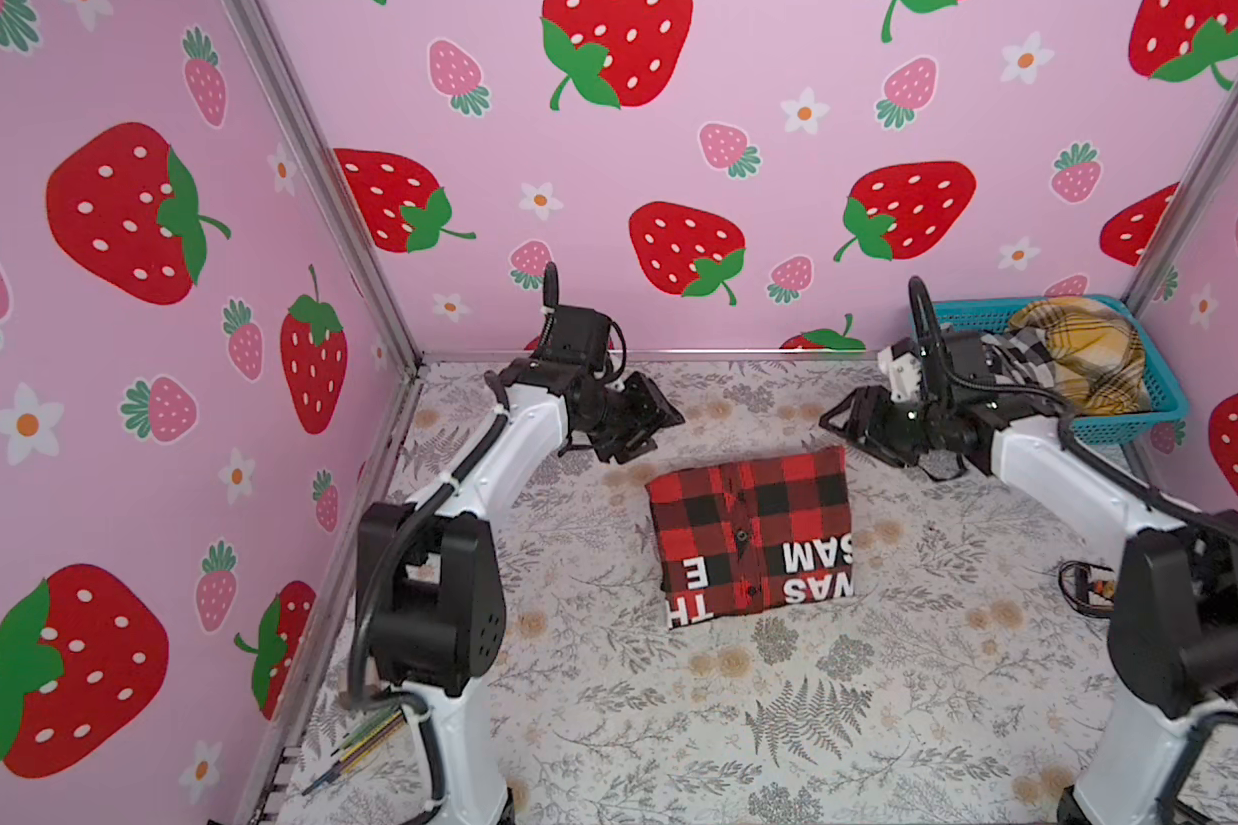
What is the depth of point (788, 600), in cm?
91.3
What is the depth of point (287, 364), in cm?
93.2
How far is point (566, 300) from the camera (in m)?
1.183
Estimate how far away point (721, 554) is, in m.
0.902
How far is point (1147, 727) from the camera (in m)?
0.557
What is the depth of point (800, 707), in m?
0.870
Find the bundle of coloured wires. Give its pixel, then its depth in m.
(363, 749), 0.828 m
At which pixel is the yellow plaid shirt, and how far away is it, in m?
(1094, 350), 1.096 m
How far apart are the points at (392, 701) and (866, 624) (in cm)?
57.6
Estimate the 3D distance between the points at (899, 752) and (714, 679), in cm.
22.9
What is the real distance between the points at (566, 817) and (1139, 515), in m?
0.650
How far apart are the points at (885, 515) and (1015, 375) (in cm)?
28.6
